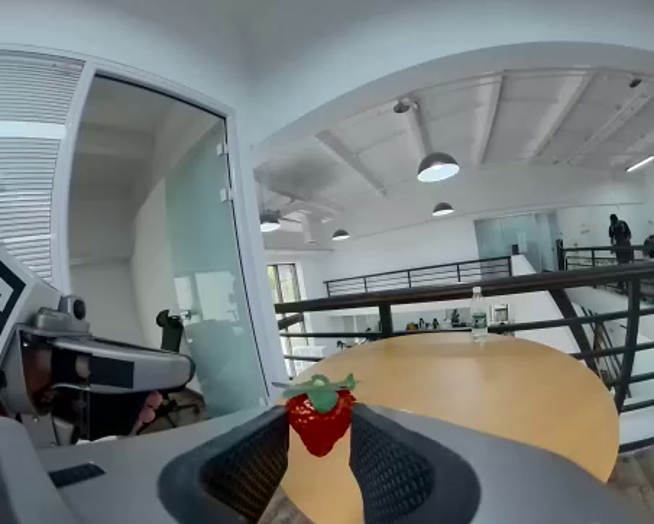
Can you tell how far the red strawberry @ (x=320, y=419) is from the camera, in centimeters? Roughly 9.0 cm from the viewpoint.
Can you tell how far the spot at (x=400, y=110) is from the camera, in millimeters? Looks like 2329 mm.
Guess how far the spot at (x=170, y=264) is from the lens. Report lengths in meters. About 1.840 m from the camera.
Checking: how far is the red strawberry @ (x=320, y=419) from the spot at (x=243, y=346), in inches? Roughly 56.5 in.
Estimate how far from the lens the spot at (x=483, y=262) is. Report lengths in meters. It's roughly 5.396 m from the lens.
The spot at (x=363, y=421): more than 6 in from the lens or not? nope
